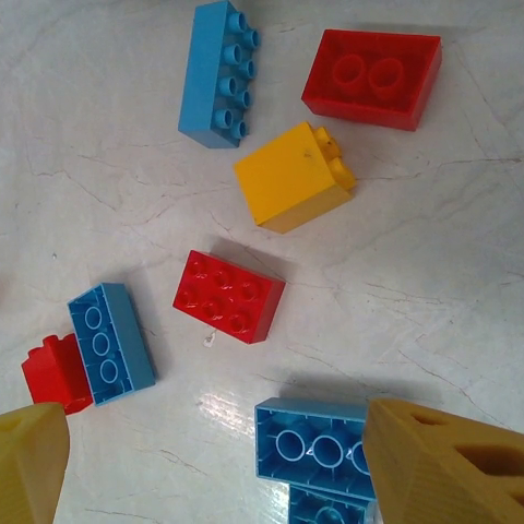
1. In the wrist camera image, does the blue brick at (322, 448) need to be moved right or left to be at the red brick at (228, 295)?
left
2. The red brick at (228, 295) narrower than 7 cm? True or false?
true
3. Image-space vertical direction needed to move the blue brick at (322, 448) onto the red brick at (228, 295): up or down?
up
